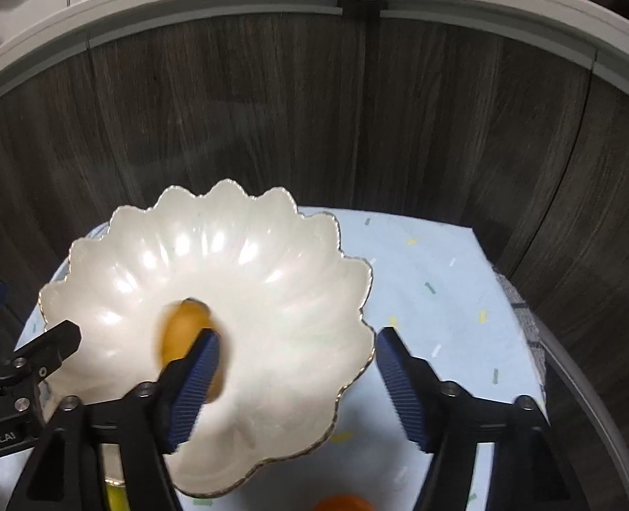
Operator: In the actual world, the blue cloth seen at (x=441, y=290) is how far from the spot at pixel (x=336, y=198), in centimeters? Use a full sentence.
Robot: In the real scene, the blue cloth seen at (x=441, y=290) and the spot at pixel (x=336, y=198) are separated by 38.8 centimeters, point to point.
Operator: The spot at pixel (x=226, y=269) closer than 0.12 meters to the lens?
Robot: No.
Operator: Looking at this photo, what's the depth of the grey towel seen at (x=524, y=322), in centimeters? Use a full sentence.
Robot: The camera is separated from the grey towel seen at (x=524, y=322) by 23.8 centimeters.
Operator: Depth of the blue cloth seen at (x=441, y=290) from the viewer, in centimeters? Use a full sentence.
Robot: The depth of the blue cloth seen at (x=441, y=290) is 27.2 centimeters.
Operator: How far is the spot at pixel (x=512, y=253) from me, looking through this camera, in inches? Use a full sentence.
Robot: Looking through the camera, the spot at pixel (x=512, y=253) is about 12.3 inches away.
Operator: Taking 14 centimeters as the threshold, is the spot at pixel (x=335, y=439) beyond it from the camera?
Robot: Yes.
